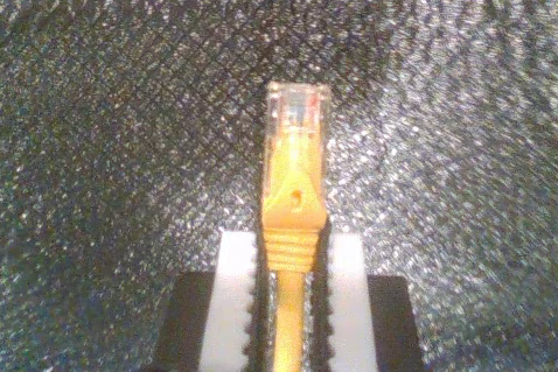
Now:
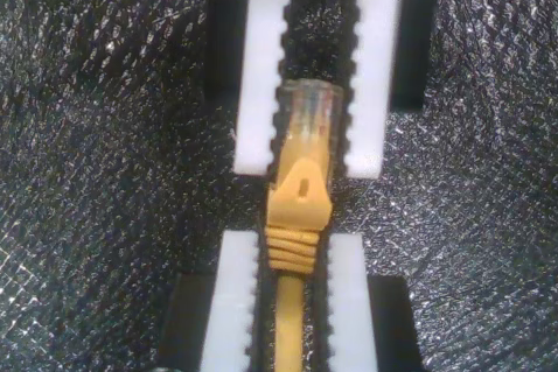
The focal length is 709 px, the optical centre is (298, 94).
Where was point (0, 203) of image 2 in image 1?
out of view
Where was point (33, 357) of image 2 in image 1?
out of view
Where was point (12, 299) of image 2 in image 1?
out of view
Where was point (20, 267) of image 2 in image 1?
out of view
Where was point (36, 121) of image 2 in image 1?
out of view
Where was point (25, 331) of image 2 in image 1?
out of view
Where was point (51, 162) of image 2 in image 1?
out of view
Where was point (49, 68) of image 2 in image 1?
out of view
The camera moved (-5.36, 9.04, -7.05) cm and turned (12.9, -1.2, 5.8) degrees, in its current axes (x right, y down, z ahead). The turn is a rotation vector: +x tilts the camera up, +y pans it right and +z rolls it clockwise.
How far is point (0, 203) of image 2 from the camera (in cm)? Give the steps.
Same point in image 1: out of view, so can't triangulate
Depth ≈ 40.9 cm
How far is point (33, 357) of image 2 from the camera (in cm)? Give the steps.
Same point in image 1: out of view, so can't triangulate
Depth ≈ 39.9 cm
